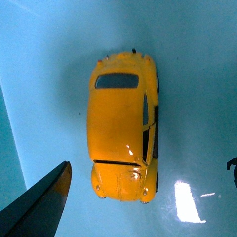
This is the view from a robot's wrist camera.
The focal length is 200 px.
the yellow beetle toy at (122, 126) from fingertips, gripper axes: 14 mm left; 12 mm up; 17 mm forward
